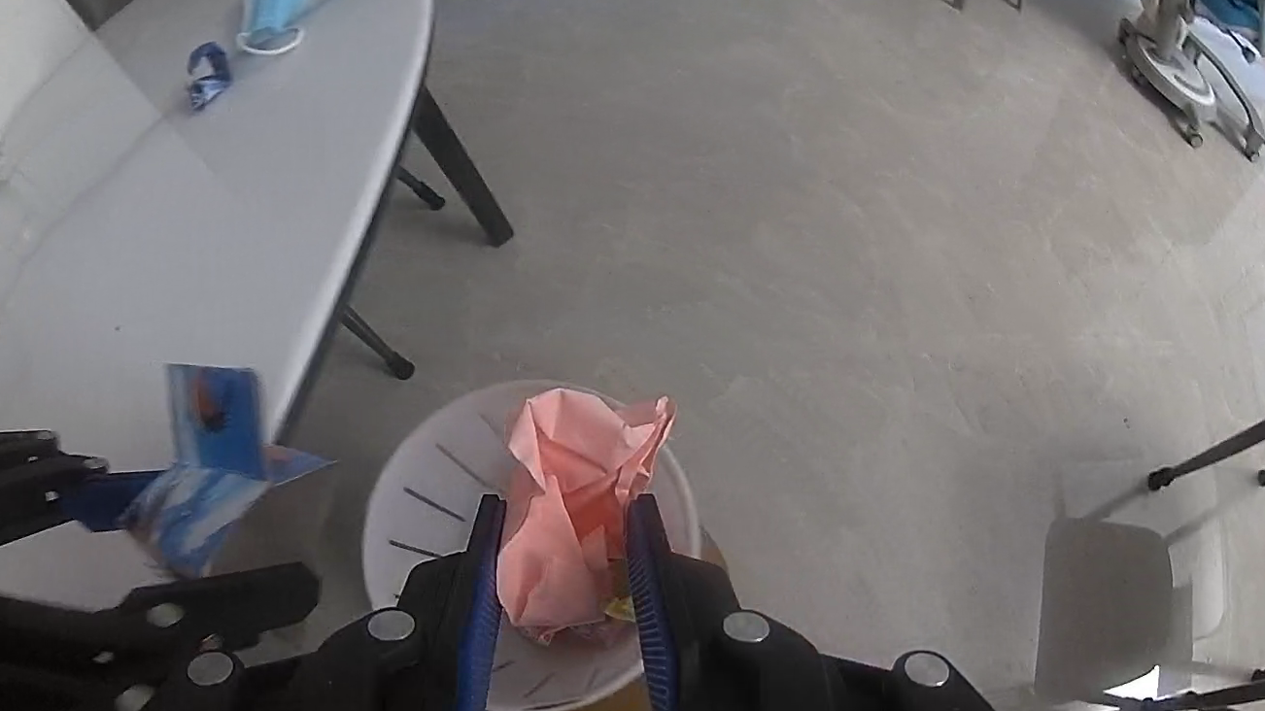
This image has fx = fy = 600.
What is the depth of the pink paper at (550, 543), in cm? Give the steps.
Real span ≈ 5.1 cm
Edge pixels: (522, 628), (600, 399)
Apparent span = √((600 − 522)² + (628 − 399)²) = 242 px
Distance = focal length × real span ÷ apparent span = 600 × 5.1 ÷ 242 = 12.6 cm
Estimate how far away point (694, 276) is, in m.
1.077
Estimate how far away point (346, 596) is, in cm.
95.1
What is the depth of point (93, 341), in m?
0.296
